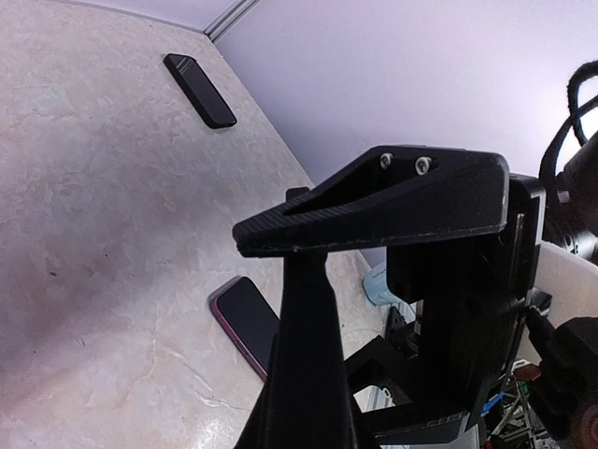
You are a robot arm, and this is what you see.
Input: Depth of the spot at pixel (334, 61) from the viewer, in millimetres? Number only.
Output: 654
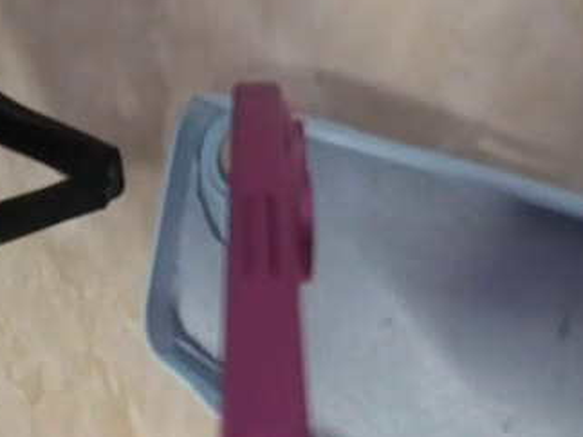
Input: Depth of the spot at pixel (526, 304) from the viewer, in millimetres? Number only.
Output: 175
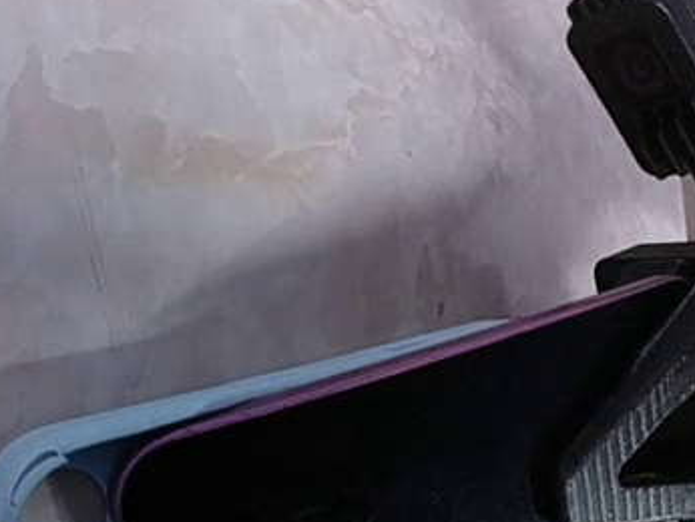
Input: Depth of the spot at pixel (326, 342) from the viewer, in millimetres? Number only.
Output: 154
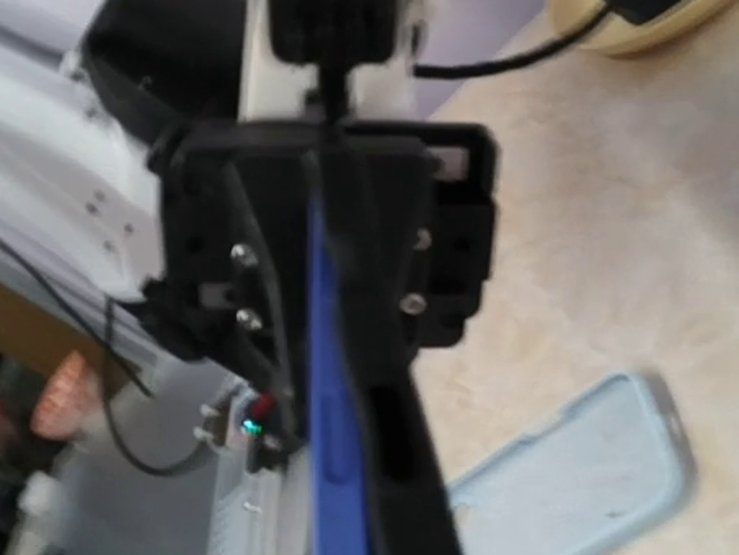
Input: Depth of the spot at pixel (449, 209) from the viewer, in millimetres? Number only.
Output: 245
